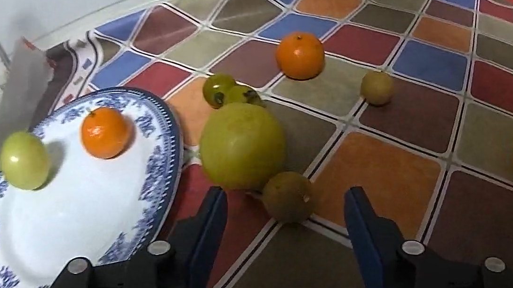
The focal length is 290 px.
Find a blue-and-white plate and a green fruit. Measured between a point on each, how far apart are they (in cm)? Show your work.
Blue-and-white plate: at (99, 210), depth ≈ 16.0 cm
Green fruit: at (242, 140), depth ≈ 14.6 cm
Difference across the image ≈ 11.7 cm
Depth difference = 16.0 − 14.6 = 1.4 cm
Distance = √(difference across the image² + depth difference²) = √(11.7² + 1.4²) = 11.8 cm
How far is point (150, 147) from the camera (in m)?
0.192
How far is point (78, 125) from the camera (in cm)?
22.6
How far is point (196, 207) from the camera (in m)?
0.164
